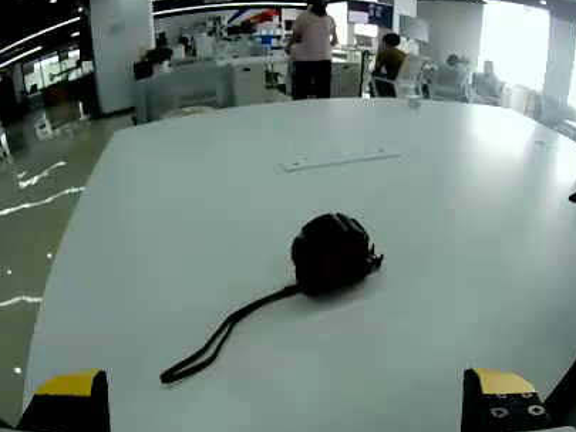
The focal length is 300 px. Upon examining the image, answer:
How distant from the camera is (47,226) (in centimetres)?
180.8

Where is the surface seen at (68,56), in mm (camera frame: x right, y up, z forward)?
(-4307, 3174, 4108)

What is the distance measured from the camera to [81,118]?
4.397m

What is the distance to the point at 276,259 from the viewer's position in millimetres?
392

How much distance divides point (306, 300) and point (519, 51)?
586.9 centimetres

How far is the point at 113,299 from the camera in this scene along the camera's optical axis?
12.98 inches

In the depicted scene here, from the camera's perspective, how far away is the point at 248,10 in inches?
220.29

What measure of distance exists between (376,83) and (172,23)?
4878 mm

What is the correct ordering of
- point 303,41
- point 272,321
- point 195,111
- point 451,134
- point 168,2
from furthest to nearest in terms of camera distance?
point 168,2 > point 303,41 > point 195,111 > point 451,134 > point 272,321

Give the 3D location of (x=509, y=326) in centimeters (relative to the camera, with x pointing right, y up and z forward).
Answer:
(27.0, -13.2, 27.5)

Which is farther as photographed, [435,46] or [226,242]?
[435,46]

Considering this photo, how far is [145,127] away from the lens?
37.28 inches

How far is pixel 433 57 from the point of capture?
199.03 inches

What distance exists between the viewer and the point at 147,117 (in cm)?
112.2

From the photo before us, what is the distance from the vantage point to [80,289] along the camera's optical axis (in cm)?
33.8

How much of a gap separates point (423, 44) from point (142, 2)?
16.529 ft

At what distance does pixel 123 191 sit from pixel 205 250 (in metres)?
0.295

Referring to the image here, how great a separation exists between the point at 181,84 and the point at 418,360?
4.185 ft

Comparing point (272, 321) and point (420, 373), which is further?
point (272, 321)

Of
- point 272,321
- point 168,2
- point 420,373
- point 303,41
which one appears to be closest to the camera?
point 420,373

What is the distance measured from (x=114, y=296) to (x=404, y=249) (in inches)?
15.74

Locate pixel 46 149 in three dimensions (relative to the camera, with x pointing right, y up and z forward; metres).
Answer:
(-3.567, 1.014, 3.304)

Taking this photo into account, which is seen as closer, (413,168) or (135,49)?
(413,168)
